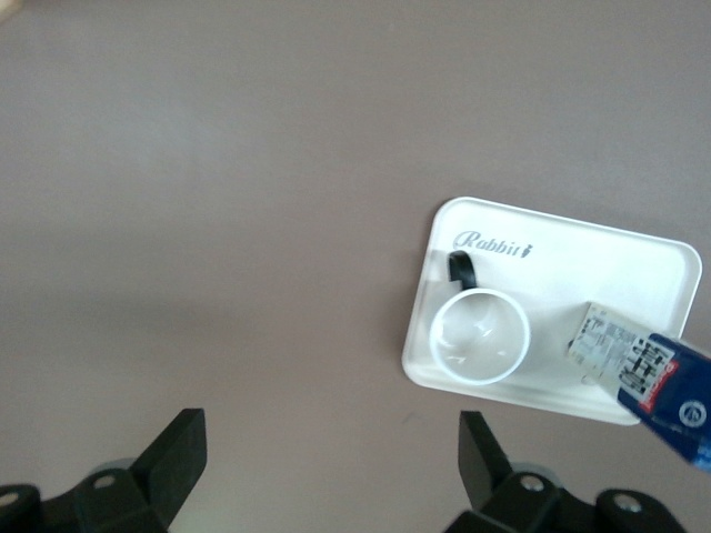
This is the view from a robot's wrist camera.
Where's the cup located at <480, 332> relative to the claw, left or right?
right
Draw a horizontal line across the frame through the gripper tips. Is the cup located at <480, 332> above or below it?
above
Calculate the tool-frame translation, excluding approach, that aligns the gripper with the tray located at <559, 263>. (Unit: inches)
9.3 right; 1.7 up
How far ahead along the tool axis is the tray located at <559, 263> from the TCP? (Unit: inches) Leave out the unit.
12.9
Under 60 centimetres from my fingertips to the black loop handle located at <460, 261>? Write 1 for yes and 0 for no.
1
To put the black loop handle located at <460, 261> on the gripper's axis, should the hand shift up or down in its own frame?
up
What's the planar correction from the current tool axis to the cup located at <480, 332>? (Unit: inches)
5.9 right; 1.5 down
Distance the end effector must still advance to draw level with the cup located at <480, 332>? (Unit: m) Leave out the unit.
0.331
